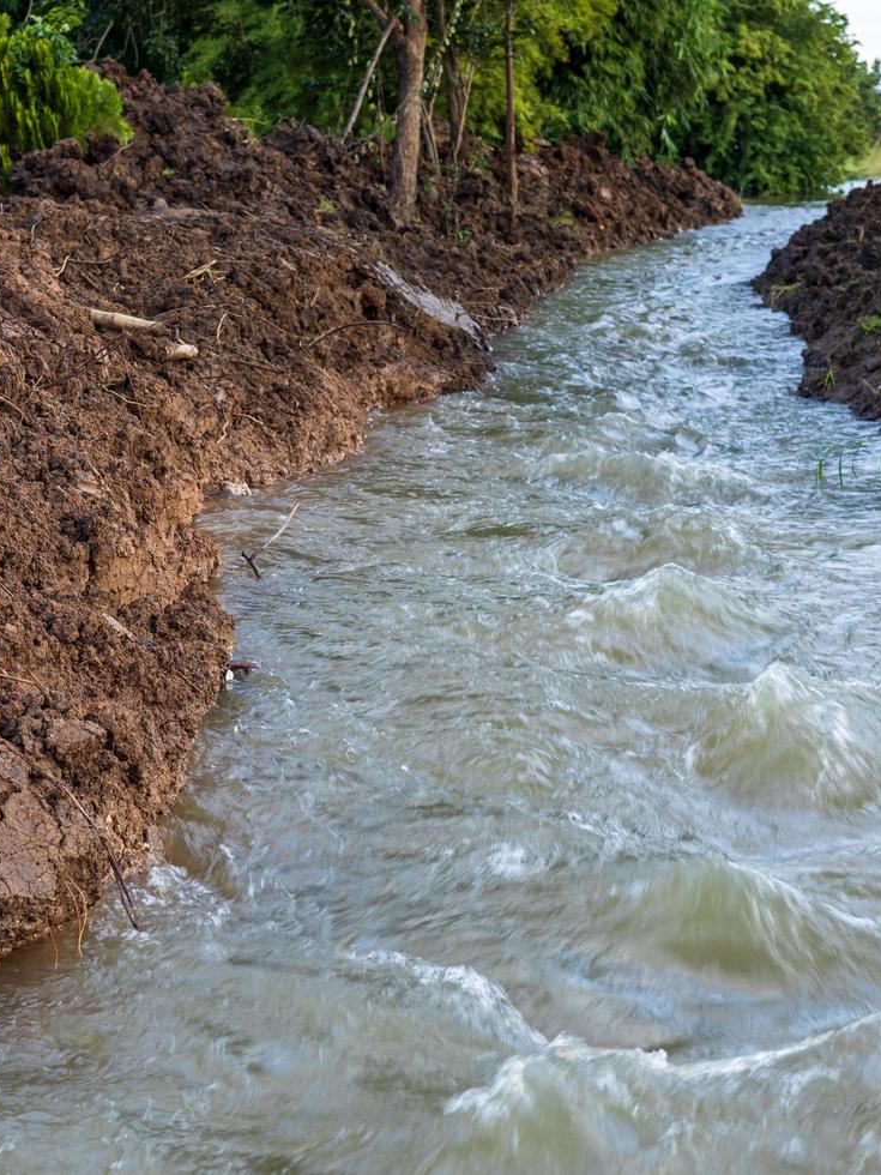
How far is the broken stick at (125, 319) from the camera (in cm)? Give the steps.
Opposite edges: (89, 314), (164, 328)
Physical size ≈ 37.4 cm
Apparent size = √((164 − 89)² + (328 − 314)²) = 76 px
Focal length ≈ 1420 px
Depth = focal length × physical size ÷ apparent size = 1420 × 37.4 ÷ 76 = 698.8 cm
